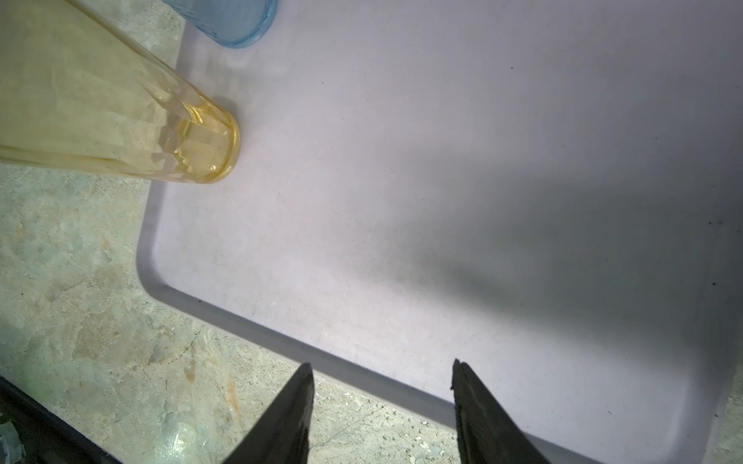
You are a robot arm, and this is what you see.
Query: Should a stitched panorama frame go on the left or right edge to reveal more space on the side of the gripper opposite the blue tumbler at (233, 21)?
Result: Right.
Query: Were the blue tumbler at (233, 21) exchanged with an item placed at the very middle of the picture, in which direction, right or left, would the item be carried?
Result: Left.
